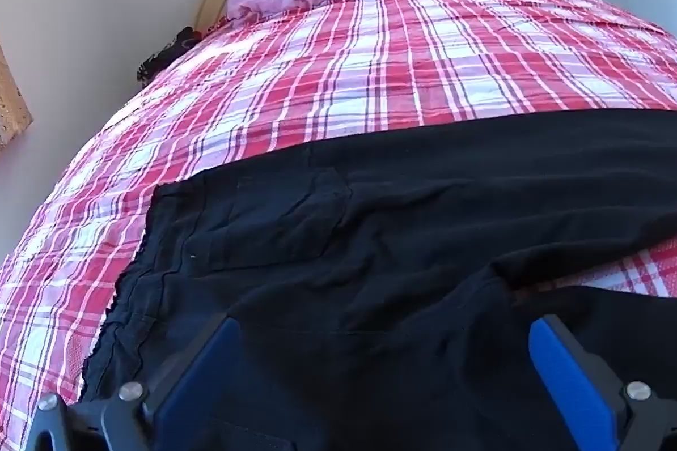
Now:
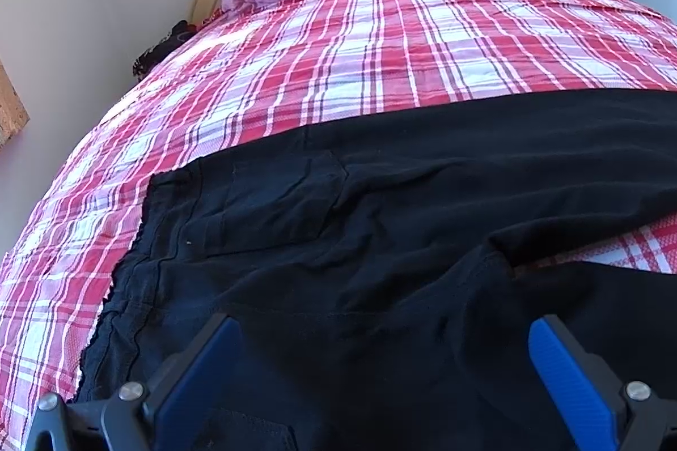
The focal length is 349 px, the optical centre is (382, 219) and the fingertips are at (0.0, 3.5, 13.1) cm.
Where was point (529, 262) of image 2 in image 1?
[530, 286]
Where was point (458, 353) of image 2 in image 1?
[459, 371]
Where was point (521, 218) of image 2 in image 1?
[522, 244]
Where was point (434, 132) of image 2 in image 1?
[438, 151]
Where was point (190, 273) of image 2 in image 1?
[193, 288]
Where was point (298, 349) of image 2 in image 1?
[301, 366]
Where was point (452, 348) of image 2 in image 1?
[453, 367]
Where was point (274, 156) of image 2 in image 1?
[278, 172]
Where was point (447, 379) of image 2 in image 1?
[447, 396]
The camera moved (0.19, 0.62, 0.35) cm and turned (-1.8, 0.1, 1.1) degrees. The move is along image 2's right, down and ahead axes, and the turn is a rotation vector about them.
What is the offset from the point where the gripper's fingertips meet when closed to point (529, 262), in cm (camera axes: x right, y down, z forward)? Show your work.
In image 1: (530, 286)
Lens distortion: too large to triangulate
Depth by eye ≈ 16.0 cm
Right of the camera ≈ 7.2 cm
Down from the camera ≈ 2.1 cm
Offset = (right, down, depth) - fingertips = (7.2, 2.1, 16.0) - (0.0, 3.5, 13.1) = (7.2, -1.4, 2.9) cm
Between the fingers? no
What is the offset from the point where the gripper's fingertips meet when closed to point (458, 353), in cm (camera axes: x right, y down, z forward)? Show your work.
In image 1: (459, 371)
Lens distortion: too large to triangulate
Depth by eye ≈ 14.3 cm
Right of the camera ≈ 3.3 cm
Down from the camera ≈ 5.9 cm
Offset = (right, down, depth) - fingertips = (3.3, 5.9, 14.3) - (0.0, 3.5, 13.1) = (3.3, 2.4, 1.2) cm
Between the fingers? no
